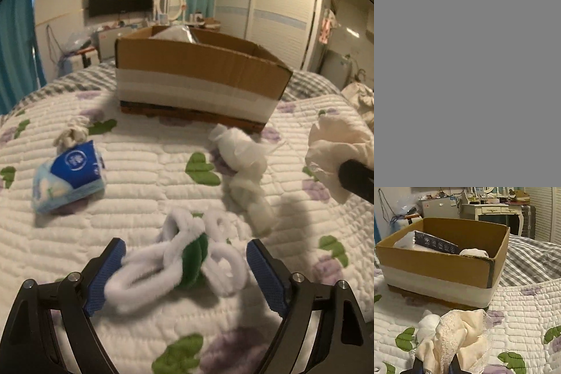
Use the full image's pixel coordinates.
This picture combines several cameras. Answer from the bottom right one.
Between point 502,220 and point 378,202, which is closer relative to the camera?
point 378,202

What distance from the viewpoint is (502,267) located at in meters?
0.32

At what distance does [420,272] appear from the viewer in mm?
257

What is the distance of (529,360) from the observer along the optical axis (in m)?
0.20

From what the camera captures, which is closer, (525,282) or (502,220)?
(525,282)

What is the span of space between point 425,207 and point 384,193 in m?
0.61

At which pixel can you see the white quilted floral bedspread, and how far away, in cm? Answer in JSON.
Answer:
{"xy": [555, 318], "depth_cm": 25.2}

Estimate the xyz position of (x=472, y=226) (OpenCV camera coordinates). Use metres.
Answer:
(0.017, -0.130, 0.377)

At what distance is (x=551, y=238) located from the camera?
7.125 feet

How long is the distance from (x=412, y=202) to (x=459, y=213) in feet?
1.93

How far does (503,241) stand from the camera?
268 mm

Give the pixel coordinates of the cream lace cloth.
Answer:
(460,336)

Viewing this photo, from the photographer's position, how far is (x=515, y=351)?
0.691 feet

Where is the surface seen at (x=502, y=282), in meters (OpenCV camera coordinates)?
(0.080, 0.002, 0.371)

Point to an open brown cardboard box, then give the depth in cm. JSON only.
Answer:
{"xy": [441, 265], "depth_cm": 23.8}

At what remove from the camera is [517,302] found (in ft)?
1.01

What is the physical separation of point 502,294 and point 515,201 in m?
2.12

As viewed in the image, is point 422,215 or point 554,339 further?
point 422,215

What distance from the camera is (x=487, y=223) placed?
1.195 feet

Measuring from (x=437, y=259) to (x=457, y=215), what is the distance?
5.815 ft
